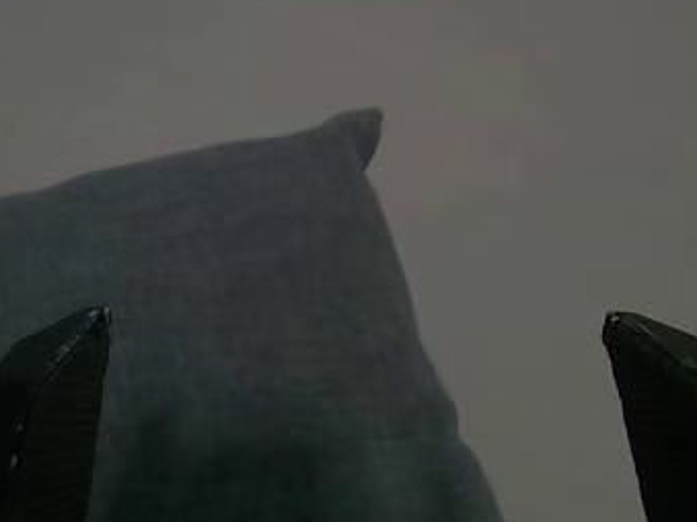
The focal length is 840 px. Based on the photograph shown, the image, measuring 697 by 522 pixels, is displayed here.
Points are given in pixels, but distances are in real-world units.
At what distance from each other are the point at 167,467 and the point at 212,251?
6.5 cm

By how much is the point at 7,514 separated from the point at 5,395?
0.046 feet

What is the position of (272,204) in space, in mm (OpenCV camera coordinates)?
(-23, -17, 249)

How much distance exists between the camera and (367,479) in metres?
0.201

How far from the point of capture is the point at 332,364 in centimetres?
21.6

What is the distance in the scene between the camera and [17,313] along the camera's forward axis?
211mm

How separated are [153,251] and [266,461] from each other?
0.225ft

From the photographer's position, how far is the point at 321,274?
0.234 m

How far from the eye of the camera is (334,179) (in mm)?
260

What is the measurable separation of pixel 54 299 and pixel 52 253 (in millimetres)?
16

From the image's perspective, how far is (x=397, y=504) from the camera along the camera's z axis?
7.89 inches

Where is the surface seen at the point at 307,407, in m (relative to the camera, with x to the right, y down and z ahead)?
(-0.010, 0.036, 0.207)

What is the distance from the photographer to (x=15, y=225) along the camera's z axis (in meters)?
0.229

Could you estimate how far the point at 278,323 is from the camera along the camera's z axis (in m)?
0.221

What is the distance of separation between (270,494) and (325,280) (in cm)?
6.3

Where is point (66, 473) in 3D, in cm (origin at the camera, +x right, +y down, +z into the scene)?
(-3.2, 2.4, 9.3)

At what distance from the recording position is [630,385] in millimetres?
108
